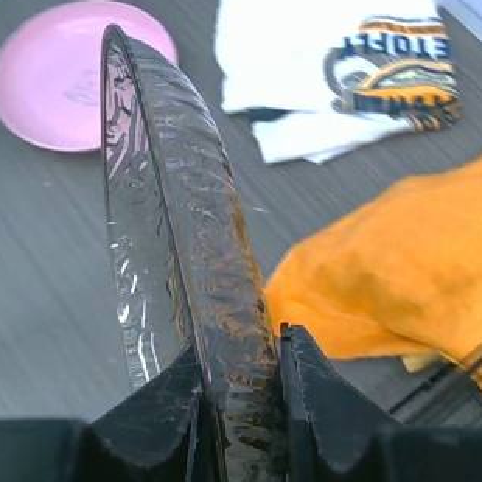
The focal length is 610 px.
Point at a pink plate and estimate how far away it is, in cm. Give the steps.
Pixel: (45, 67)
Endpoints: (17, 134), (130, 6)
Size in pixels = √((130 − 17)² + (134 − 6)²) = 171 px
Actual size ≈ 19.4 cm
Distance from the camera = focal length × actual size ÷ size in pixels = 610 × 19.4 ÷ 171 = 69.2 cm
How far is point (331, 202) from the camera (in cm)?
61.2
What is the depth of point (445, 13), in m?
0.70
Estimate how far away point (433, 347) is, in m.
0.47
